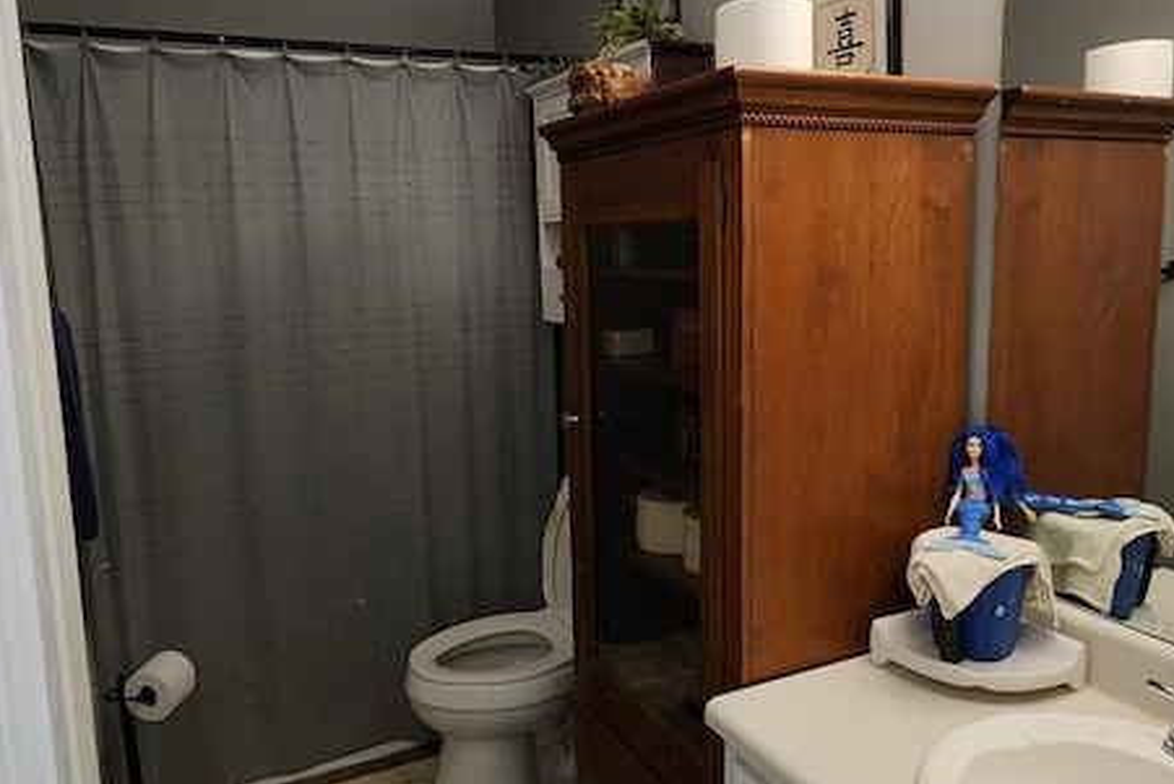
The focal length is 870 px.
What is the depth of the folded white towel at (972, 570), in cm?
123.6
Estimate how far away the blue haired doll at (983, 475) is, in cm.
135.6
